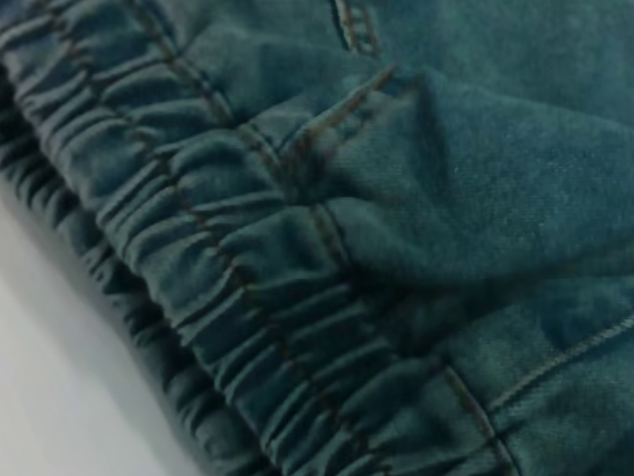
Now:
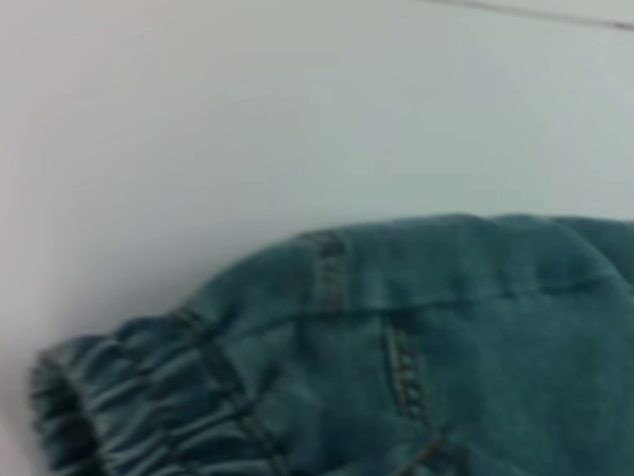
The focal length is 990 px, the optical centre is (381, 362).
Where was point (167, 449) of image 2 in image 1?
[91, 92]
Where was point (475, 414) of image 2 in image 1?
[436, 63]
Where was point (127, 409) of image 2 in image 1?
[41, 50]
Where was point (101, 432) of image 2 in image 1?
[14, 74]
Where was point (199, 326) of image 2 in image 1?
out of view
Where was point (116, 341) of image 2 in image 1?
out of view
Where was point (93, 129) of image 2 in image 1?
out of view
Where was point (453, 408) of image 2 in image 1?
[412, 57]
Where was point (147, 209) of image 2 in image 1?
out of view
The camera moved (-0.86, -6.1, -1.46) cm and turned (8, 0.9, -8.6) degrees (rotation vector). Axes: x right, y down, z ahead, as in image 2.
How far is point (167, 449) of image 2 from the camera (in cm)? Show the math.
Match in image 1: (91, 92)
Lens distortion: small
With the camera's turn undone = (91, 92) rotated by (-8, -0.9, 8.6) degrees = (116, 195)
Parallax in y = 195 - 449 = -254 px
Pixels from centre = 195 - 362 = -167 px
Depth = (focal length * move down - pixels from centre * move ahead) / parallax = (990 * (-6.1) - (-167) * (-1.46)) / (-254) = (-6039 - 243.82) / (-254) = -6282.82 / (-254) = 24.7 cm
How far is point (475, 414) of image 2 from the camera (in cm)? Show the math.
Match in image 1: (436, 63)
Lens distortion: small
With the camera's turn undone = (436, 63) rotated by (-8, -0.9, 8.6) degrees = (452, 218)
Parallax in y = 218 - 414 = -196 px
Pixels from centre = 218 - 362 = -144 px
Depth = (focal length * move down - pixels from centre * move ahead) / parallax = (990 * (-6.1) - (-144) * (-1.46)) / (-196) = (-6039 - 210.24) / (-196) = -6249.24 / (-196) = 31.9 cm
